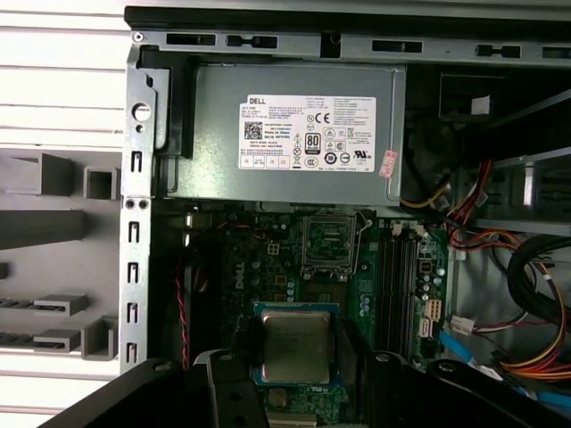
**Question:** Return the name of the smaller real object: the grey power supply or the black-framed socket.
(A) the black-framed socket (B) the grey power supply
**Answer:** (A) the black-framed socket

**Question:** To land on the cpu, should the black-framed socket move up or down on screen?
(A) down (B) up
**Answer:** (A) down

**Question:** To be placed on the black-framed socket, does the grey power supply have to go down or up in the frame?
(A) down (B) up
**Answer:** (A) down

**Question:** So to get the black-framed socket to the cpu, are we moving it closer to the camera or farther from the camera?
(A) farther (B) closer
**Answer:** (B) closer

**Question:** Does sliding the black-framed socket across to the grey power supply bring it closer to the camera or take it farther from the camera?
(A) farther (B) closer
**Answer:** (B) closer

